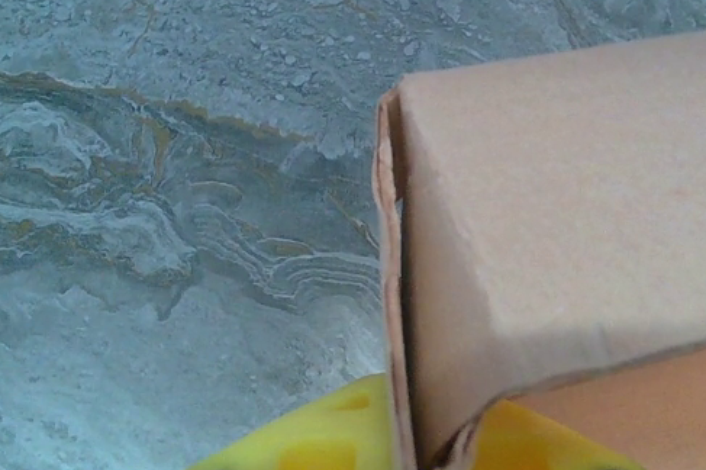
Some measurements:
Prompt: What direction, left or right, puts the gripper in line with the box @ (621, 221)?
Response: Right

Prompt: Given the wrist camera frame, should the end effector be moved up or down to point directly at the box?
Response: Up

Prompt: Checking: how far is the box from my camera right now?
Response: 0.075 m

